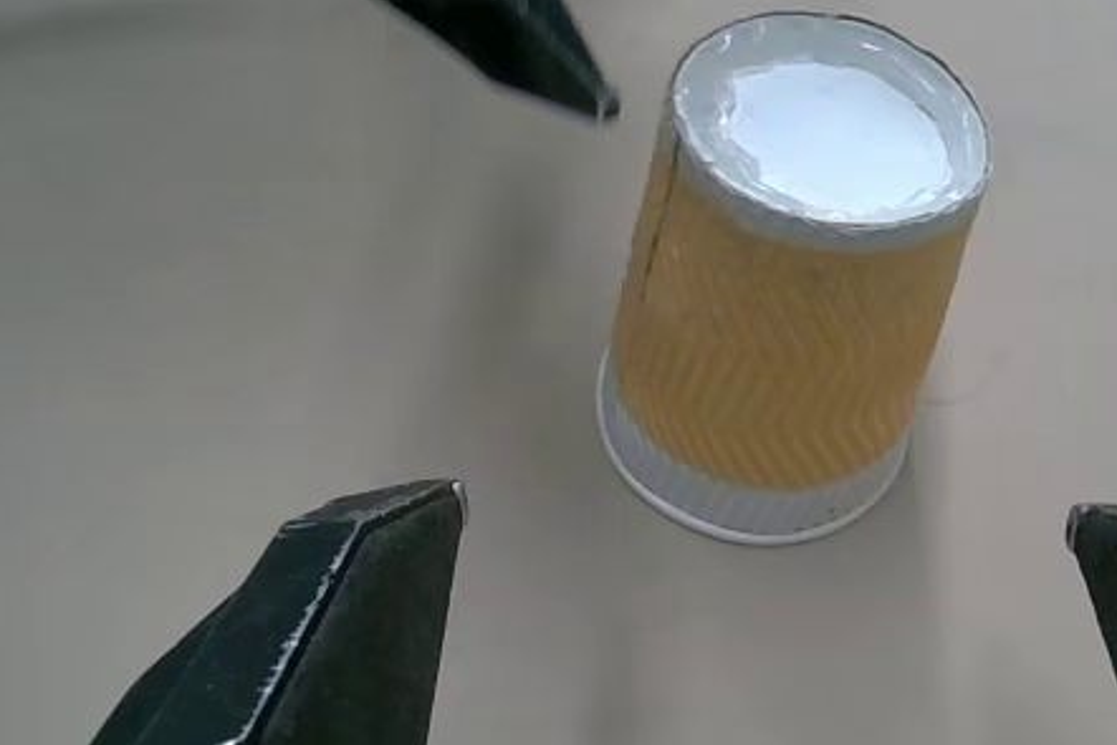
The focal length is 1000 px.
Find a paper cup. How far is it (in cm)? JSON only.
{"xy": [822, 162], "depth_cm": 16.2}
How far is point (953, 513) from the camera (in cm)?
21.8
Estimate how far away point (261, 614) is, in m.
0.066
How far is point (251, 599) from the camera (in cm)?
6.8
